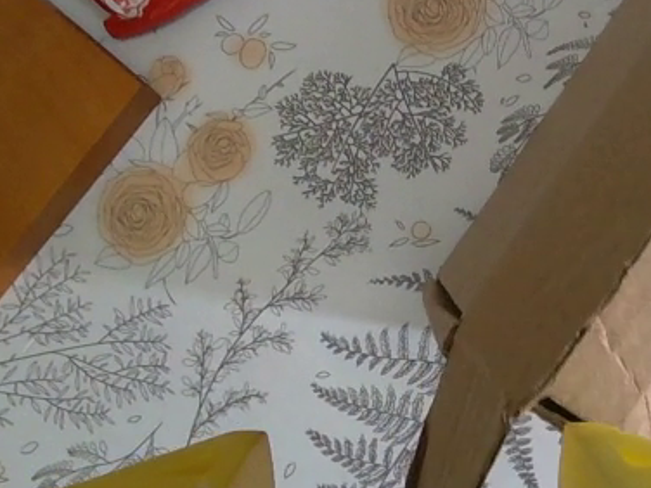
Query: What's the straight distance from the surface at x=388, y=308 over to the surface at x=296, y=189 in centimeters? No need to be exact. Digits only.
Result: 6
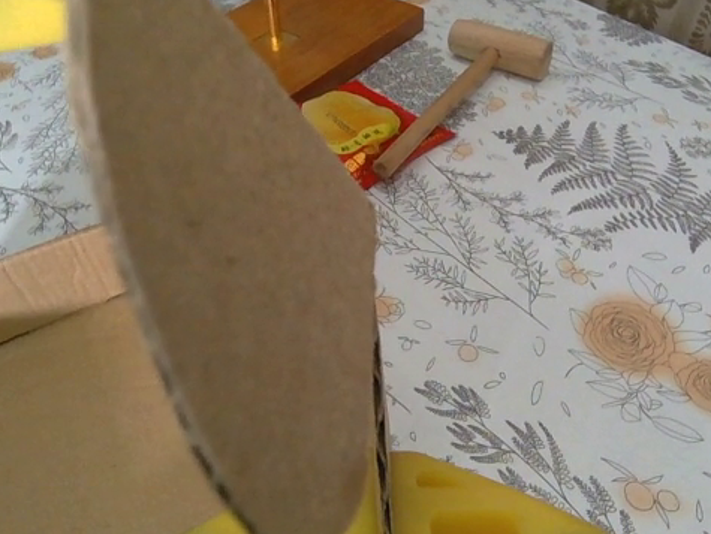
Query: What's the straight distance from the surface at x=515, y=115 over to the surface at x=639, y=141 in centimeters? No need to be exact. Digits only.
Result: 8
